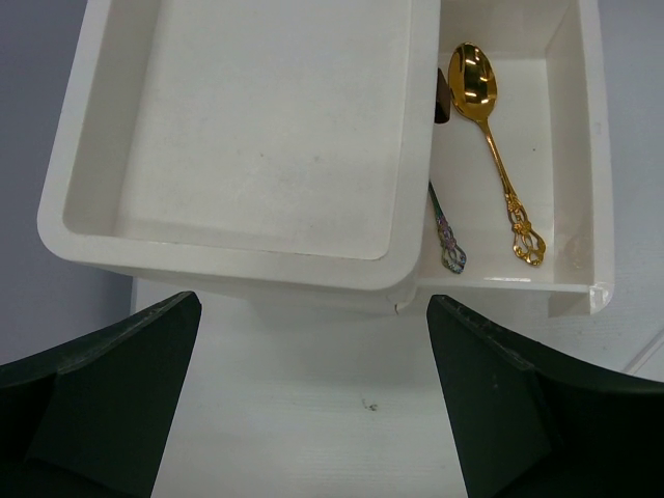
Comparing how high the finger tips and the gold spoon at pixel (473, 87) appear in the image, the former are lower.
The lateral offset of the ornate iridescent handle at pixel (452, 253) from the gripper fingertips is 113 mm to the right.
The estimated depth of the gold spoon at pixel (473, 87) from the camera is 357 mm.
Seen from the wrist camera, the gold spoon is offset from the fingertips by 133 mm to the right.
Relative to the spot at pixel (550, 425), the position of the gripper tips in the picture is higher.
